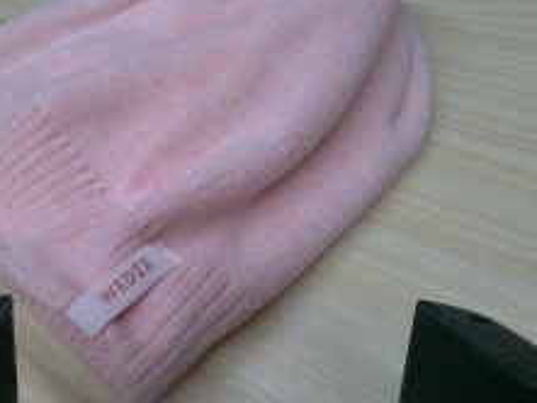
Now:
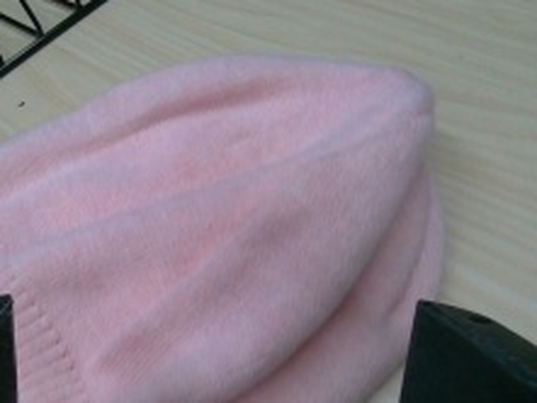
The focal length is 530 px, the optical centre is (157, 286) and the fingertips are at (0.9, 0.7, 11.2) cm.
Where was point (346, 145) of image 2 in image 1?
out of view
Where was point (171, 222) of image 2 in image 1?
[187, 49]
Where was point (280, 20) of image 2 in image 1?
out of view
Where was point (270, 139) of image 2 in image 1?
out of view
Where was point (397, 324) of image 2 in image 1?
[401, 127]
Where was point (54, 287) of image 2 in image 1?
[79, 117]
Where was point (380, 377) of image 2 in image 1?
[395, 171]
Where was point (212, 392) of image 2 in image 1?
[254, 166]
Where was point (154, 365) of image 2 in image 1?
[188, 168]
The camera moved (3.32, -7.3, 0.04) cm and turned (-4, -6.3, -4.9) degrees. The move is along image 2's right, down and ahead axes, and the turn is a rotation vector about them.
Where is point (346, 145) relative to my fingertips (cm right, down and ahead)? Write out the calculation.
Same point in image 1: out of view, so can't triangulate
Estimated depth ≈ 17.3 cm
Right of the camera = (x − centre x) × depth ÷ focal length = (346 − 157) × 17.3 ÷ 530 = 6.2 cm
Down from the camera = (y − centre y) × depth ÷ focal length = (145 − 286) × 17.3 ÷ 530 = -4.6 cm
Offset = (right, down, depth) − fingertips = (6.2, -4.6, 17.3) − (0.9, 0.7, 11.2) = (5.3, -5.3, 6.1) cm
Is that point where the fingertips would close? no
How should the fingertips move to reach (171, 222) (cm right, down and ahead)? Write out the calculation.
Same point in image 1: (187, 49)
Lens distortion: small
Without the rotation = (187, 49) rotated by (4, 6.3, 4.9) degrees = (271, 5)
Shift in y = 5 − 222 = -217 px
Pixels from centre = 5 − 286 = -281 px
Depth = (focal length × move down − pixels from centre × move ahead) ÷ shift = (530 × (-7.3) − (-281) × 0.04) ÷ (-217) = (-3869 − (-11.24)) ÷ (-217) = -3857.76 ÷ (-217) = 17.8 cm
Right of the camera = (x − centre x) × depth ÷ focal length = (171 − 157) × 17.8 ÷ 530 = 0.5 cm
Down from the camera = (y − centre y) × depth ÷ focal length = (222 − 286) × 17.8 ÷ 530 = -2.1 cm
Offset = (right, down, depth) − fingertips = (0.5, -2.1, 17.8) − (0.9, 0.7, 11.2) = (-0.4, -2.8, 6.6) cm
Is that point where the fingertips would close? no
